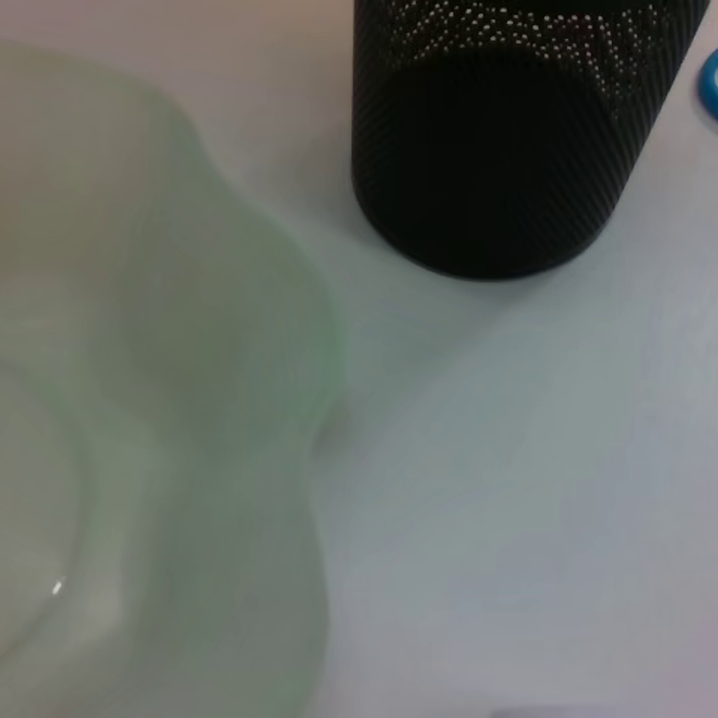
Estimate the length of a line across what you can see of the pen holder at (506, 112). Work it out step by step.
True size: about 7.6 cm
Edges: (353, 139), (645, 139)
Size in pixels = 645 - 353 = 292 px
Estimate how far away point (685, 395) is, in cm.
24.5
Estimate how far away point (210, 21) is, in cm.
30.4
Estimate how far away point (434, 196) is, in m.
0.23
